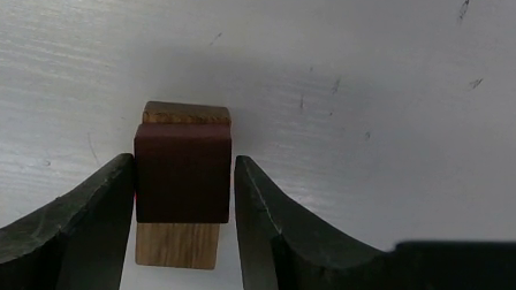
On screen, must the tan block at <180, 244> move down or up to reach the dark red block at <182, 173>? Up
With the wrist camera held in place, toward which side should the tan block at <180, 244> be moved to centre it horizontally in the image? Right
